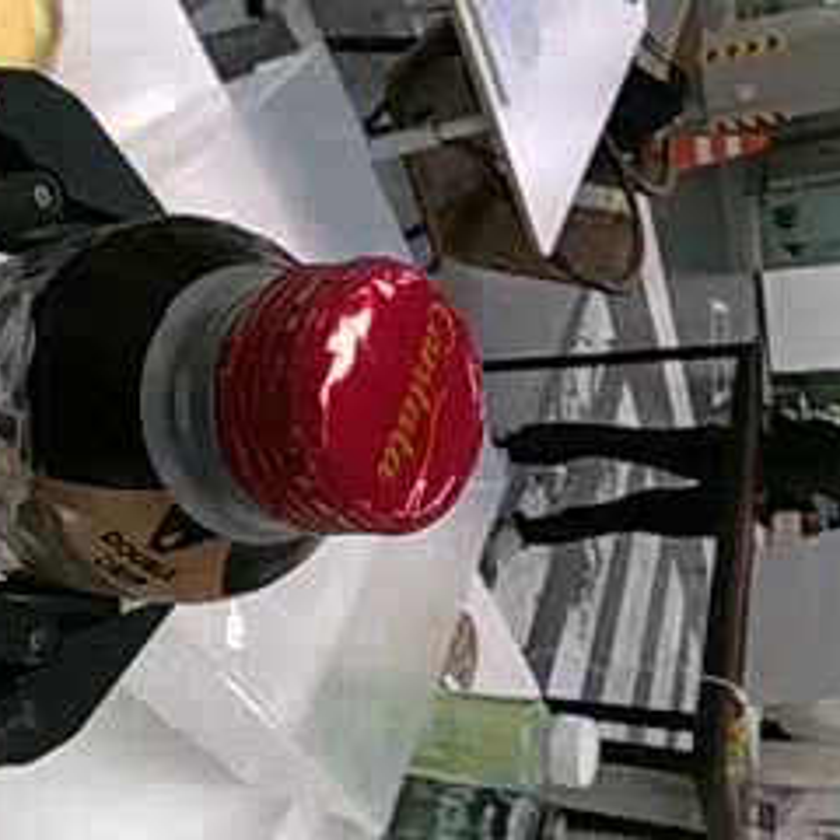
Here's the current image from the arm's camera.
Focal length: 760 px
The span of the bottle near (498, 743) along its longest direction is 10.5 centimetres.
The camera sees the bottle near (498, 743) at a depth of 45.3 centimetres.
A gripper closing on the bottle near (498, 743) needs an opening of about 5.2 centimetres.
